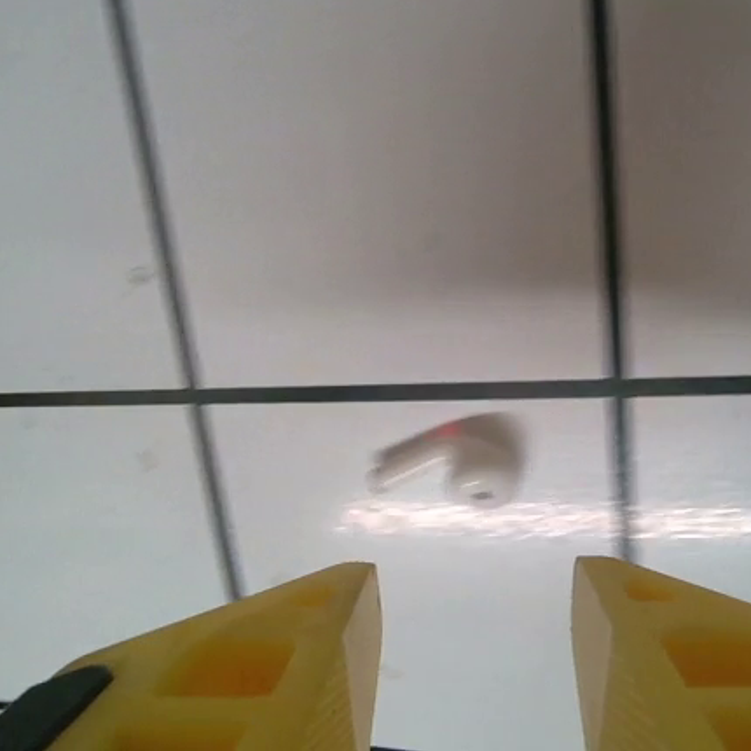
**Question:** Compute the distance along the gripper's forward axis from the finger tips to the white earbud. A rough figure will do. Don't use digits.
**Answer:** fifty-eight millimetres

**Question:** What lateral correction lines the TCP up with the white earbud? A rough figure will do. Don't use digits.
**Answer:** left four millimetres

